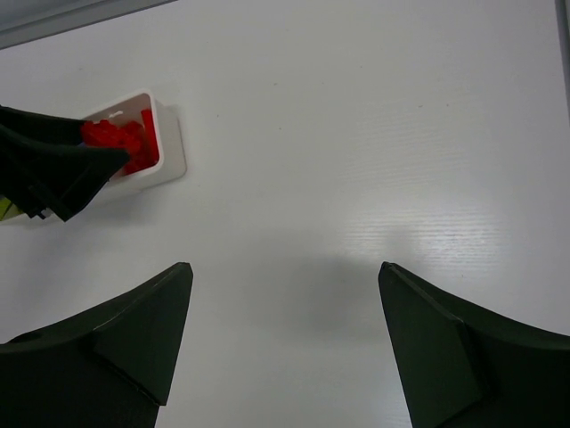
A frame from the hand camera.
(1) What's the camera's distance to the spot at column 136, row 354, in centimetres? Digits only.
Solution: 9.4
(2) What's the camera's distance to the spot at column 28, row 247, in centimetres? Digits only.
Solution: 49.6
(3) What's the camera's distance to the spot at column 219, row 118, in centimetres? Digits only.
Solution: 42.2
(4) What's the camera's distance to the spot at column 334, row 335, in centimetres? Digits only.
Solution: 36.3
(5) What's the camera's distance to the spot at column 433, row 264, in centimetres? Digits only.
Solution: 34.1
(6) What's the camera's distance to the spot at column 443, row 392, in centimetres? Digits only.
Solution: 8.9
